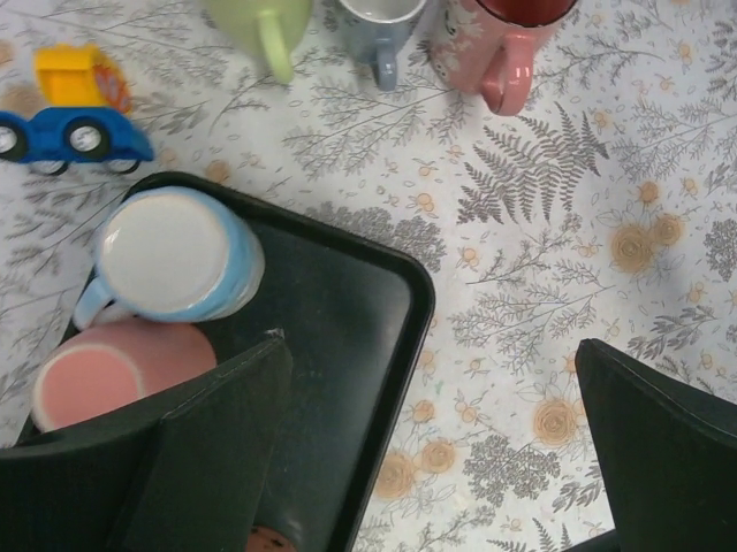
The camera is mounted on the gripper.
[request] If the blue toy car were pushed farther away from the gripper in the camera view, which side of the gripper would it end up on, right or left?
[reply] Left
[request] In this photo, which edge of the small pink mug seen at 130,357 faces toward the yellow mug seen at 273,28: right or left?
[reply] Right
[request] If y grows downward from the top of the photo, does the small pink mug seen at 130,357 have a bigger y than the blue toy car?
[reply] Yes
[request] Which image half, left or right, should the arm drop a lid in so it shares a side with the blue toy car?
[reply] Left
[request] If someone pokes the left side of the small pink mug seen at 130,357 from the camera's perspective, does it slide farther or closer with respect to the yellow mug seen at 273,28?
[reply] Closer
